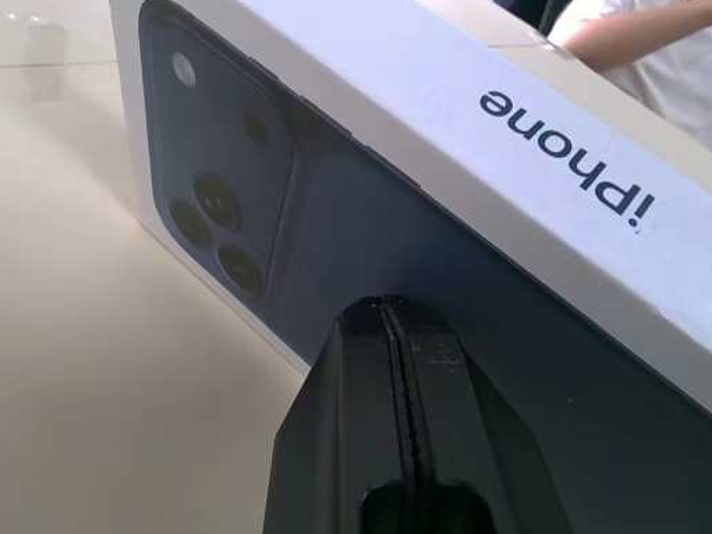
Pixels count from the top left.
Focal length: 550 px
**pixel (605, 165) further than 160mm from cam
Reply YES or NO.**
NO.

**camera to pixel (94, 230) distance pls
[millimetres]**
Roughly 148mm.

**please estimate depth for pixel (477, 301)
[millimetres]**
Roughly 88mm.

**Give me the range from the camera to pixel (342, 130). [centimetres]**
Roughly 8.7cm.

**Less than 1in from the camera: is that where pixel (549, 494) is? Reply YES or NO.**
NO.

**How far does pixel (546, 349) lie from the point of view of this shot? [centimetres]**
Roughly 8.5cm.

